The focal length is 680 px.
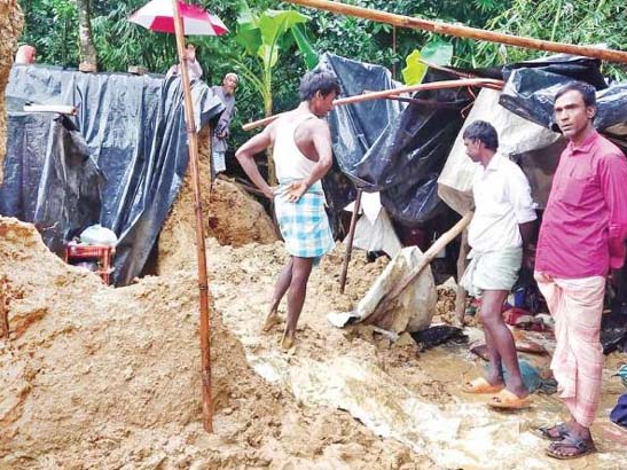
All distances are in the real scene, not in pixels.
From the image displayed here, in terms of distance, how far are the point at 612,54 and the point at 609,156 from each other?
0.47 metres

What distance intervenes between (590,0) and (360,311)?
21.0ft

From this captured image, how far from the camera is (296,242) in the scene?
4429mm

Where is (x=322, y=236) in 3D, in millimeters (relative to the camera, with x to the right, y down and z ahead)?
(59, 11, 4467)

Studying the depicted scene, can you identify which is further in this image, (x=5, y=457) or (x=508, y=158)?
(x=508, y=158)

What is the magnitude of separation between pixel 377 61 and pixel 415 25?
8.91 metres

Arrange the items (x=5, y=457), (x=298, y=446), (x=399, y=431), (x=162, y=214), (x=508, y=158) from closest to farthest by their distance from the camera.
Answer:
(x=5, y=457)
(x=298, y=446)
(x=399, y=431)
(x=508, y=158)
(x=162, y=214)

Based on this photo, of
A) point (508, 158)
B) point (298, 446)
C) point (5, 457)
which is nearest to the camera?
point (5, 457)

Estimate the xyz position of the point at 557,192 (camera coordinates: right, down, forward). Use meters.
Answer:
(1.25, -0.22, 3.53)

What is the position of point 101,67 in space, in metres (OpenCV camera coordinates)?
(-3.50, -2.77, 11.09)

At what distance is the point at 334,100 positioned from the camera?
176 inches

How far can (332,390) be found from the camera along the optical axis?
3.99 metres

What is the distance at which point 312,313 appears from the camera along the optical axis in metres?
5.48

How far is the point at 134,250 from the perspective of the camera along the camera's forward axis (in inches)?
275

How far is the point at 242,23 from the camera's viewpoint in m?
10.1

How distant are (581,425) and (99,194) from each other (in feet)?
15.2

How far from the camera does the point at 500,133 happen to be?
477 cm

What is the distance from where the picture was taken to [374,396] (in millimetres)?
4009

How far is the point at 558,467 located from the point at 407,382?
1.28 m

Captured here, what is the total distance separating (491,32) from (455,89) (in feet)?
6.49

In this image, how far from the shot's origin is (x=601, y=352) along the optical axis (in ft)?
11.5

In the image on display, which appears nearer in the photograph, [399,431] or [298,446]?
[298,446]

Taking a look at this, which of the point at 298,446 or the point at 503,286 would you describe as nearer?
the point at 298,446
